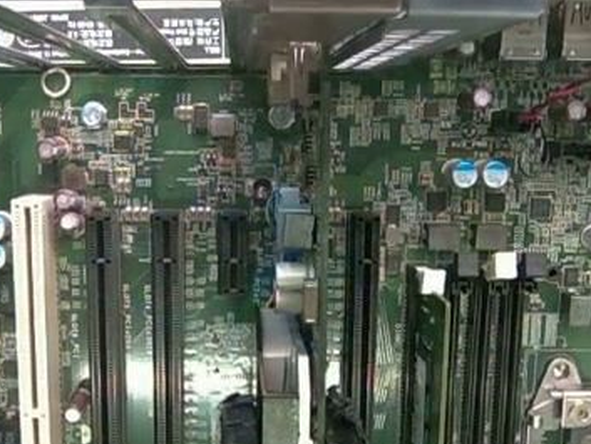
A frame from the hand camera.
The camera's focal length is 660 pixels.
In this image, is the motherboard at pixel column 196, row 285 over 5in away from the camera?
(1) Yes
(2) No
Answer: 1
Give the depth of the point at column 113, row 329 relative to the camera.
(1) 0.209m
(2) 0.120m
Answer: 1
